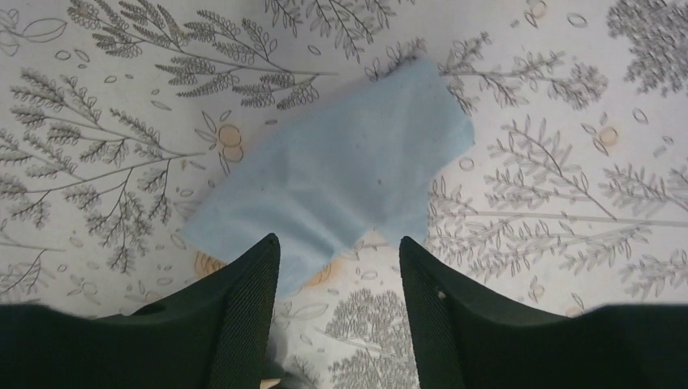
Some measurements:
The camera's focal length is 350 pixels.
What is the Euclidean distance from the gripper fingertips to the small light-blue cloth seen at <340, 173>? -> 0.032 m
